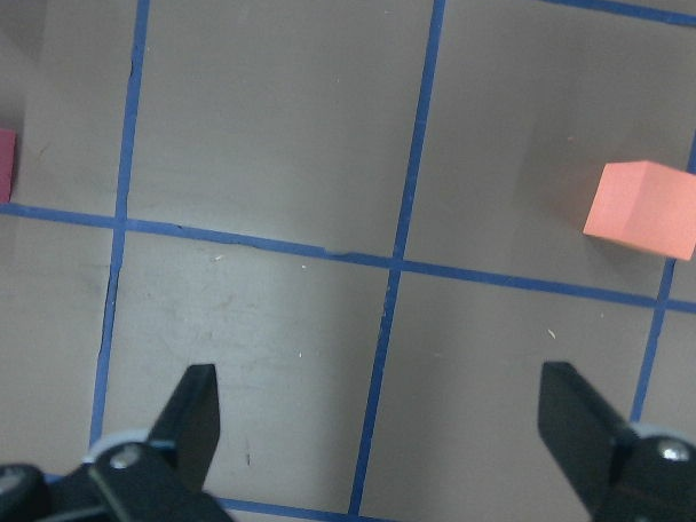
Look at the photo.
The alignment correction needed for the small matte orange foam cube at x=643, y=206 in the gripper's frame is 8.5 inches right and 0.6 inches up.
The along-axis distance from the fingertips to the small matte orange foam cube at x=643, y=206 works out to 10.3 inches.
